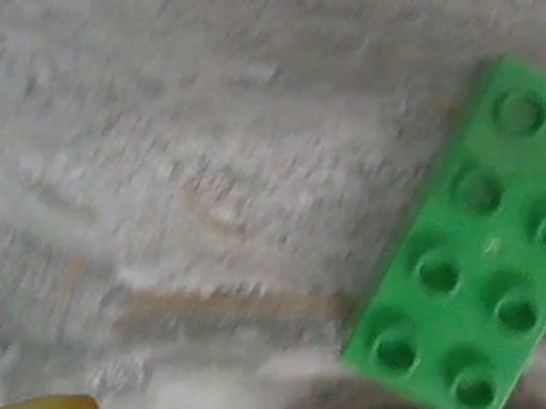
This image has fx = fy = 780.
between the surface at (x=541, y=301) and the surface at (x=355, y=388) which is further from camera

The surface at (x=355, y=388)

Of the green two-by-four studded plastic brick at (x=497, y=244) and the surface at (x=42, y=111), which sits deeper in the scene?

The surface at (x=42, y=111)

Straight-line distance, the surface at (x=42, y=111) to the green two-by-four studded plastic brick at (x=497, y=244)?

9.3 centimeters

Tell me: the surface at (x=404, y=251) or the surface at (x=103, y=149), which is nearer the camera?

The surface at (x=404, y=251)

